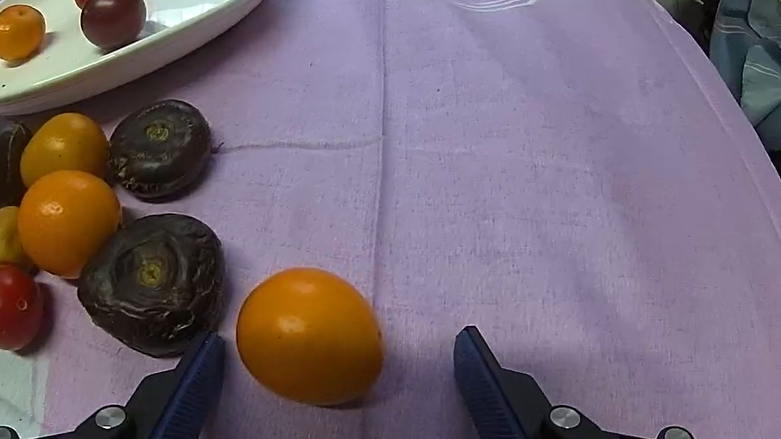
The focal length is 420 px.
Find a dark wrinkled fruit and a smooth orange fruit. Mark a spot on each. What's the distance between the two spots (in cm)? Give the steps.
Dark wrinkled fruit: at (153, 291), depth ≈ 10.8 cm
Smooth orange fruit: at (310, 337), depth ≈ 9.6 cm
Gap in the image plane ≈ 4.6 cm
Depth gap = 10.8 - 9.6 = 1.2 cm
Distance = √(gap in the image plane² + depth gap²) = √(4.6² + 1.2²) = 4.8 cm
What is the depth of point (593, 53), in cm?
20.9
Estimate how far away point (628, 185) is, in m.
0.15
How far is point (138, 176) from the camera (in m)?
0.14
